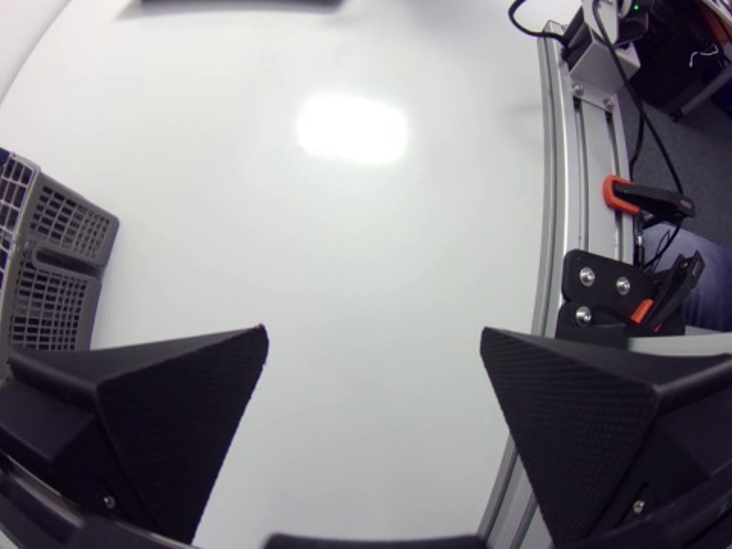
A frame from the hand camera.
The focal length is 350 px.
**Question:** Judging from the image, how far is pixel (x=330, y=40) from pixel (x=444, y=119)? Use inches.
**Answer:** About 5.9 in.

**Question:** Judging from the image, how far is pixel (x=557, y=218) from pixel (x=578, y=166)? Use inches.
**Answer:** About 2.1 in.

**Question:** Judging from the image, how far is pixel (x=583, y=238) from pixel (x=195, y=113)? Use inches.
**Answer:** About 14.6 in.

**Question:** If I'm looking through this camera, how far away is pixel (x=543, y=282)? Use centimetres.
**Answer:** About 25.8 cm.

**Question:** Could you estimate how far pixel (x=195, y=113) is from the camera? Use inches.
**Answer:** About 11.2 in.

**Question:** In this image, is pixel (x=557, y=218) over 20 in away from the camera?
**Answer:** No.

